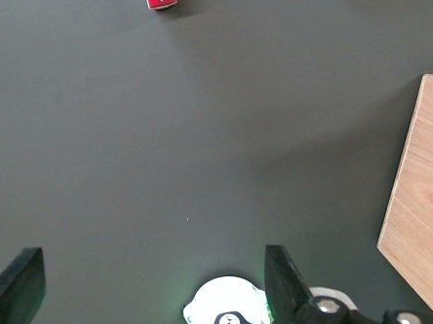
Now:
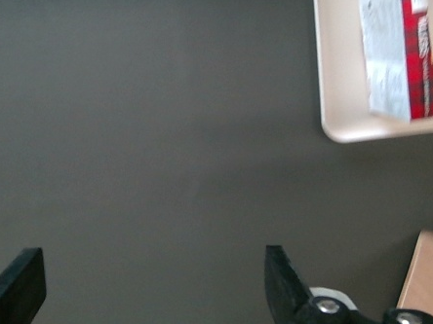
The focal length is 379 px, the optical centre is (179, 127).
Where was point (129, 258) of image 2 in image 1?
[170, 119]
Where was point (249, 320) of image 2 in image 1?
[278, 166]
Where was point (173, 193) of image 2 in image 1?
[204, 55]
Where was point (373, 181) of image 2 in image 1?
[380, 28]
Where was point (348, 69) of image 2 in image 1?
out of view
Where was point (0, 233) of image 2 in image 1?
[55, 107]
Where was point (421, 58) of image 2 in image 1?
out of view
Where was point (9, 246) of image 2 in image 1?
[64, 119]
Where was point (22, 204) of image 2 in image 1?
[73, 79]
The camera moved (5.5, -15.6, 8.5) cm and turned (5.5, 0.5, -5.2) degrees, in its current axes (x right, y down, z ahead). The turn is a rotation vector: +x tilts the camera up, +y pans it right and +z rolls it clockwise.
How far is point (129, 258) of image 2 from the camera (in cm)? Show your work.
Same point in image 1: (170, 119)
Lens distortion: small
Without the rotation = (170, 119) rotated by (-5.5, -0.5, 5.2) degrees = (166, 154)
Parallax in y = 154 - 258 = -104 px
Pixels from centre = 154 - 127 = 27 px
Depth = (focal length * move down - pixels from centre * move ahead) / parallax = (379 * (-15.6) - 27 * 8.5) / (-104) = (-5912.4 - 229.5) / (-104) = -6141.9 / (-104) = 59.1 cm
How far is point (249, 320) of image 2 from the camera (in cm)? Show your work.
Same point in image 1: (278, 166)
Lens distortion: small
Without the rotation = (278, 166) rotated by (-5.5, -0.5, 5.2) degrees = (270, 212)
Parallax in y = 212 - 320 = -108 px
Pixels from centre = 212 - 127 = 85 px
Depth = (focal length * move down - pixels from centre * move ahead) / parallax = (379 * (-15.6) - 85 * 8.5) / (-108) = (-5912.4 - 722.5) / (-108) = -6634.9 / (-108) = 61.4 cm
